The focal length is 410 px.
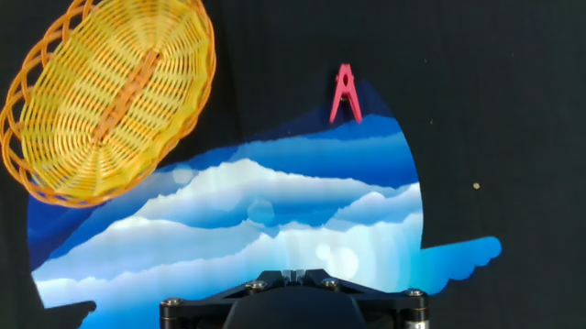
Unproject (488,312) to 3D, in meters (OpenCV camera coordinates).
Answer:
(0.183, 0.138, 0.386)

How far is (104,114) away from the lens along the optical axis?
38.8cm

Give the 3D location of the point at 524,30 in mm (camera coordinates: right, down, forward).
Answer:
(234, -136, 421)

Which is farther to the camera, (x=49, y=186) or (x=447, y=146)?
(x=447, y=146)

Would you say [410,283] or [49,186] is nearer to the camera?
[49,186]

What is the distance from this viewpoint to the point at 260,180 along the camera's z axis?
393mm

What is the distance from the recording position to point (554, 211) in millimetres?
400

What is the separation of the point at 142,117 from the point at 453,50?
309 millimetres

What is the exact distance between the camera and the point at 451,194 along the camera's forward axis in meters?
0.398

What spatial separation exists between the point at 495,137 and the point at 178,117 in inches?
11.99

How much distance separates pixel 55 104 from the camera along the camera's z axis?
1.233 ft

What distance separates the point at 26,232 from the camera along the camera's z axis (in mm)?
379

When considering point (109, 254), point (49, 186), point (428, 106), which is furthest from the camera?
point (428, 106)

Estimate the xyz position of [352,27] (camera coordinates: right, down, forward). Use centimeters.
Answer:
(5.9, -13.7, 41.4)

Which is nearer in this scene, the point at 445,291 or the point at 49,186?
the point at 49,186

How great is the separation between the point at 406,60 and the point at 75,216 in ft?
1.141

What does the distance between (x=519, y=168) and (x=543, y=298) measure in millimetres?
125

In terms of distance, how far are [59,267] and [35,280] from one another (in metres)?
0.024

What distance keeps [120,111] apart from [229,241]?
0.518 feet

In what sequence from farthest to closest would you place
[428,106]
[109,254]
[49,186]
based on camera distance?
[428,106], [109,254], [49,186]

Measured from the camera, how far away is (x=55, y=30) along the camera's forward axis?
369 mm

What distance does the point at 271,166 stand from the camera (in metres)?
0.395

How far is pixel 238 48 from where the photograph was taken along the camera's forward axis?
16.03 inches
